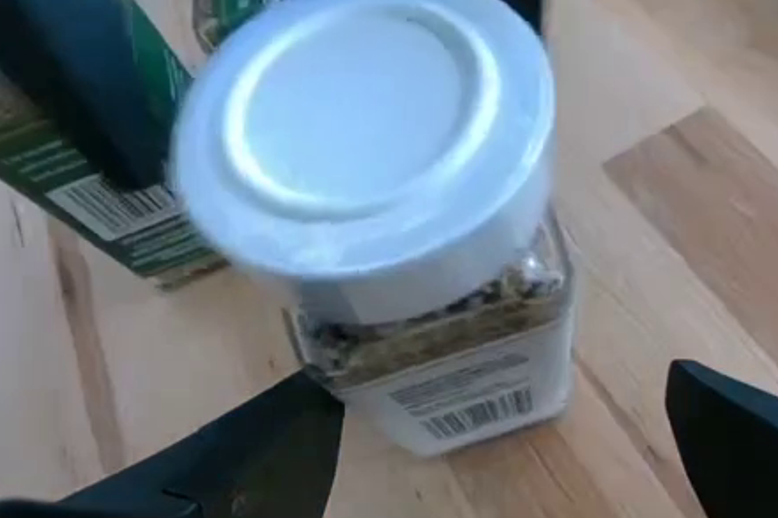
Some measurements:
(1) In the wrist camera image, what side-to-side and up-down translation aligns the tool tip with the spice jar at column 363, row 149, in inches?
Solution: left: 0.8 inches and up: 1.9 inches
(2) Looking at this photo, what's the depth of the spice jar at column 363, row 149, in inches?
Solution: 2.5 inches
